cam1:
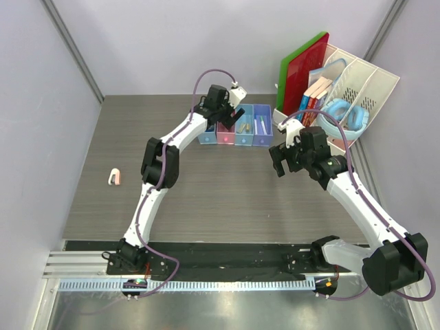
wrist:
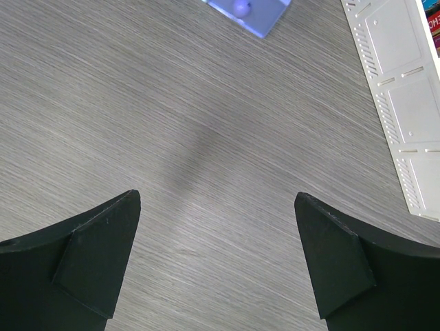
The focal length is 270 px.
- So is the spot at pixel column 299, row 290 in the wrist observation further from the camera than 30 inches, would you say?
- No.
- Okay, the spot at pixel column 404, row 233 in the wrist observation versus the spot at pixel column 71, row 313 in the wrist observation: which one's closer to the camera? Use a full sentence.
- Of the spot at pixel column 404, row 233 in the wrist observation and the spot at pixel column 71, row 313 in the wrist observation, the lower depth value goes to the spot at pixel column 71, row 313 in the wrist observation.
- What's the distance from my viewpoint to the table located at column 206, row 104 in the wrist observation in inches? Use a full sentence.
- From the lens, the table located at column 206, row 104 in the wrist observation is about 11.9 inches away.
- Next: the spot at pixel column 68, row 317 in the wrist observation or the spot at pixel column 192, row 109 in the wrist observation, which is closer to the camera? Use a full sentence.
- Of the spot at pixel column 68, row 317 in the wrist observation and the spot at pixel column 192, row 109 in the wrist observation, nearest the camera position is the spot at pixel column 68, row 317 in the wrist observation.
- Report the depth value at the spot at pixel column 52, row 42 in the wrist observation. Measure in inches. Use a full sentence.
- The estimated depth of the spot at pixel column 52, row 42 in the wrist observation from the camera is 11.2 inches.
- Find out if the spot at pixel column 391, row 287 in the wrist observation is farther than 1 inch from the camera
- Yes.
